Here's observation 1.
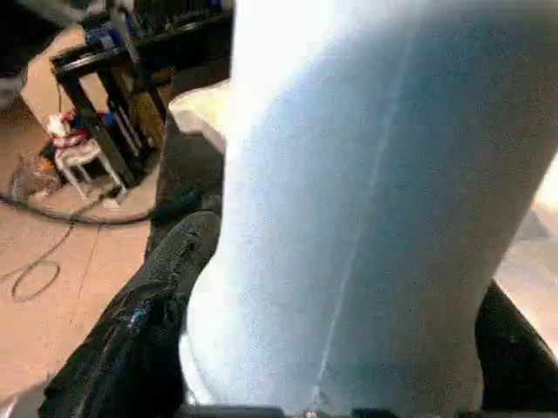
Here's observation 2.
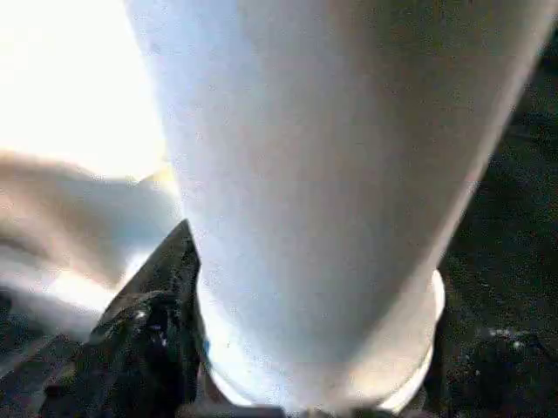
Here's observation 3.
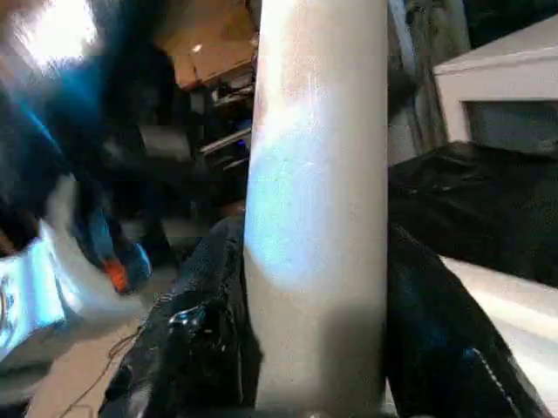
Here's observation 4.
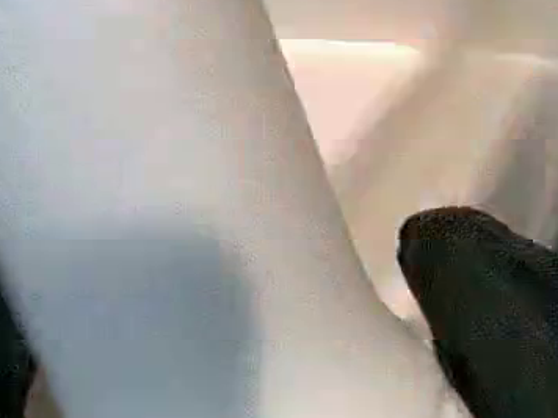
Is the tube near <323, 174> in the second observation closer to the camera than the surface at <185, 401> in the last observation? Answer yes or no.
Yes

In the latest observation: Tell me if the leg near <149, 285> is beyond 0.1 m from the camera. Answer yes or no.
No

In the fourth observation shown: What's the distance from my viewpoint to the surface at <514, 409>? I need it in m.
0.083 m

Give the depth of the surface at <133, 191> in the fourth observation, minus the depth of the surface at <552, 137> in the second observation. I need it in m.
-0.135 m

